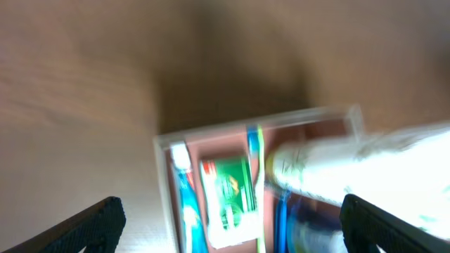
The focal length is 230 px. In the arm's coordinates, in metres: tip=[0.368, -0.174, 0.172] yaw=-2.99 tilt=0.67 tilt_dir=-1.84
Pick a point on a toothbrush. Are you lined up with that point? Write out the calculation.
Toothbrush: at (194, 237)
Going straight down, the gripper lands at: (178, 176)
Gap right in the picture: about 0.021 m
Gap up in the picture: about -0.071 m
Picture right, in the arm's axes = (cos(yaw), sin(yaw)) = (cos(-2.99), sin(-2.99)) = (-0.989, -0.151)
Picture up, in the arm's axes = (-sin(yaw), cos(yaw)) = (0.151, -0.989)
Move = gap right * picture right + gap up * picture up = 0.021 * (-0.989, -0.151) + (-0.071) * (0.151, -0.989) = (-0.031, 0.067) m
Target = tip + move = (0.368, -0.174) + (-0.031, 0.067) = (0.337, -0.107) m
Length of the move = sqrt((-0.031)^2 + 0.067^2) = 0.074 m
Lined up (within 0.02 m)? 0.074 >= 0.02, so no
